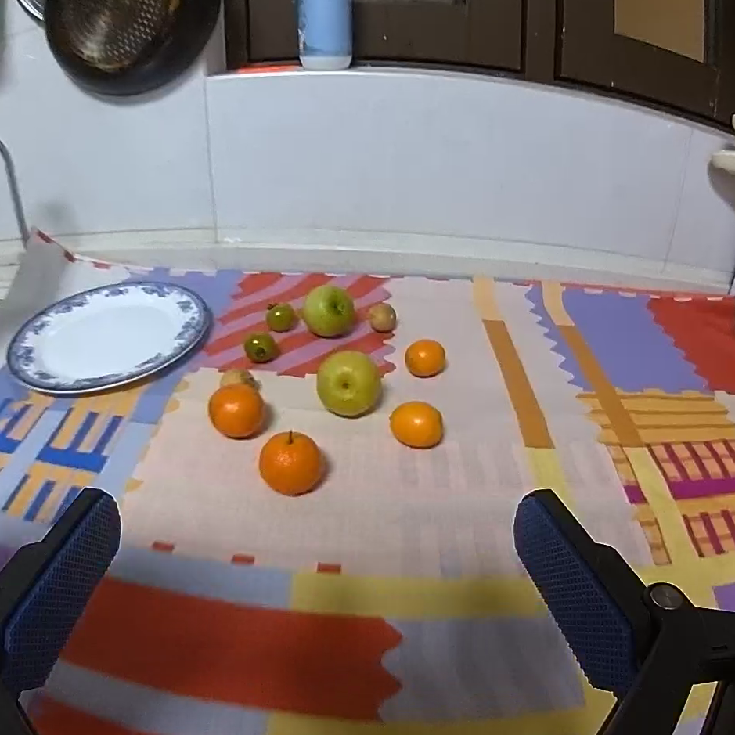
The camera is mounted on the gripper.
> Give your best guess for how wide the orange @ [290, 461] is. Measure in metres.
About 0.041m
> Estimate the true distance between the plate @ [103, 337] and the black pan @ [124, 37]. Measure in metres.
About 0.327m
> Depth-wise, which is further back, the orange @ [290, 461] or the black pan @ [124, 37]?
The black pan
